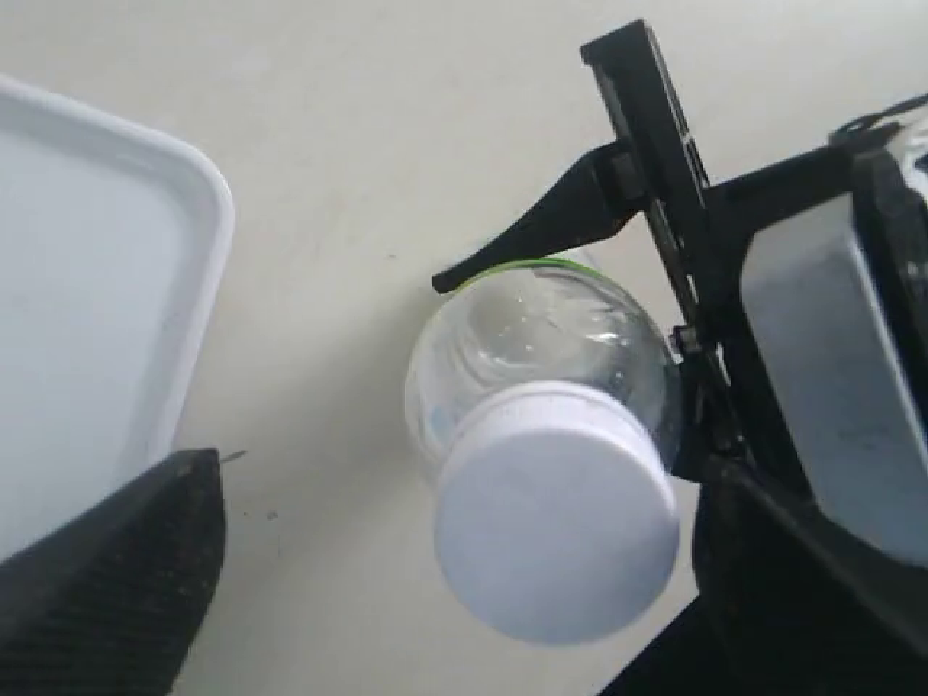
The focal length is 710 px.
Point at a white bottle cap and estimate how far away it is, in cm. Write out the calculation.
Location: (558, 522)
Opposite edges: (556, 382), (556, 643)
Size in pixels = 643 - 382 = 261 px
Physical size ≈ 4.6 cm
Distance from the camera = focal length × physical size / size in pixels = 710 × 4.6 / 261 = 12.5 cm
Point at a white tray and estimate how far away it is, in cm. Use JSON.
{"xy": [118, 213], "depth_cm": 30.0}
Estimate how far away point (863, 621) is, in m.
0.076
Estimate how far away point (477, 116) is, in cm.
33.6
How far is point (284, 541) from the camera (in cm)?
32.7
